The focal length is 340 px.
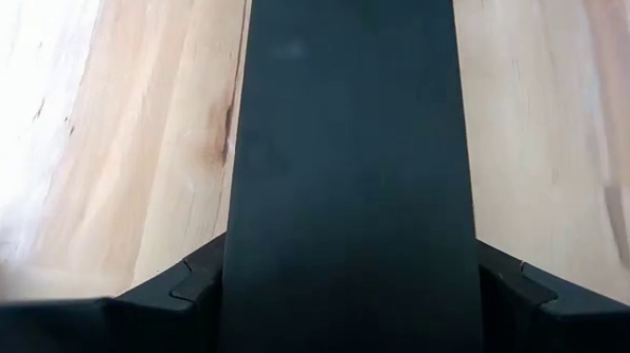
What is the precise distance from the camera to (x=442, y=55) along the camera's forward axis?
8.5cm

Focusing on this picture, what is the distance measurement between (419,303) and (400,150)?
0.03m

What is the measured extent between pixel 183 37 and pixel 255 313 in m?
0.12

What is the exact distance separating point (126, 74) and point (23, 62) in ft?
0.17

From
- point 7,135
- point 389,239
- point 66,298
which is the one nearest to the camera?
point 389,239

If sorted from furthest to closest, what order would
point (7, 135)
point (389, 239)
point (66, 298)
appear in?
1. point (7, 135)
2. point (66, 298)
3. point (389, 239)

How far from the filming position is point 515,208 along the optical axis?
0.12 metres

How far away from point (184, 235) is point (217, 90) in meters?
0.06

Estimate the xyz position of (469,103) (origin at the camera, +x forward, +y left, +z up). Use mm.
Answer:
(127, -58, 27)

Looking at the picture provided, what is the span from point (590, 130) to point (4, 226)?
0.718ft

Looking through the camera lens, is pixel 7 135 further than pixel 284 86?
Yes

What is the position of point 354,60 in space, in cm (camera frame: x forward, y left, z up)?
(8.4, -1.0, 2.8)

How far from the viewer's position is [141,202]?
127 mm

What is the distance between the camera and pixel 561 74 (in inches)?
5.01

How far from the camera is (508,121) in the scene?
0.12m

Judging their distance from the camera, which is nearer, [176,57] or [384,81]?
[384,81]

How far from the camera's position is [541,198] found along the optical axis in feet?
0.38

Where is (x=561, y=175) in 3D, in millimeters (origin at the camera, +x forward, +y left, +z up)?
(117, -85, 0)

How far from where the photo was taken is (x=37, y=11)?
0.16 m

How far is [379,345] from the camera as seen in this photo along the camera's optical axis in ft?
0.23

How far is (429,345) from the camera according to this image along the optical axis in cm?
6.8

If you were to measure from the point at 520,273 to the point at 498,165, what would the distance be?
59 millimetres
